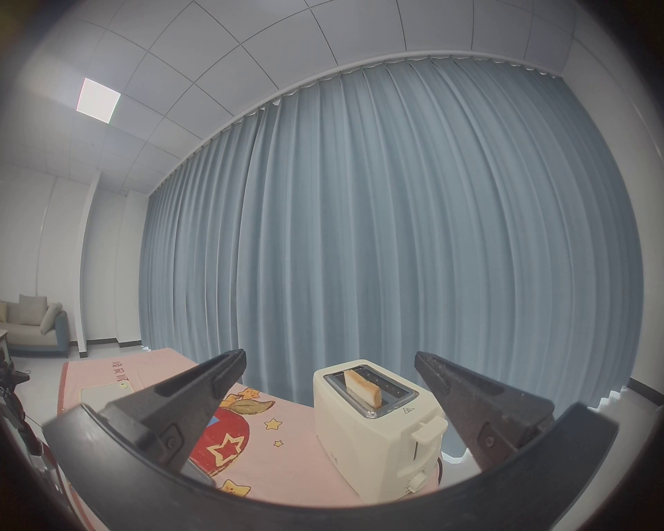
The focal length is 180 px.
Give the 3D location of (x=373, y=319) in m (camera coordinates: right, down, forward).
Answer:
(0.206, 0.268, 0.852)

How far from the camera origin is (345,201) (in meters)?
0.96

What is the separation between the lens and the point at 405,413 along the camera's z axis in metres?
0.18

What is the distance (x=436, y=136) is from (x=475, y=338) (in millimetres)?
1066

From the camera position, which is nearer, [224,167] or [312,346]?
[312,346]

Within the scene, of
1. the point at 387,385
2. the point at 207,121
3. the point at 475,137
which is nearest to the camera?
the point at 387,385

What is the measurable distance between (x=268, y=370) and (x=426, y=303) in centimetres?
102.2

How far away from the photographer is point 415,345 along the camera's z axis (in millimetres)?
769

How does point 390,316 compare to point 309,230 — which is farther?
point 309,230

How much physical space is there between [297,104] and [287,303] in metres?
1.58

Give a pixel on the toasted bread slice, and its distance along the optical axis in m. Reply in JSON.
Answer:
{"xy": [363, 389], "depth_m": 0.216}

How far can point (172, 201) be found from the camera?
1906mm

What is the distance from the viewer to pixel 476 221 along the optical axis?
692mm

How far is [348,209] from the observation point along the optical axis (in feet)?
3.12

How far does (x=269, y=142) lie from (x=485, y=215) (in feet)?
5.24

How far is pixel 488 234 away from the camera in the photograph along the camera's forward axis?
2.223 ft

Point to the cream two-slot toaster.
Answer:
(374, 436)

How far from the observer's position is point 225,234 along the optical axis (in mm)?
1282

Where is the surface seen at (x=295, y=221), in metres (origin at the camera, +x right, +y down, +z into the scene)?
(-0.215, -0.264, 1.049)
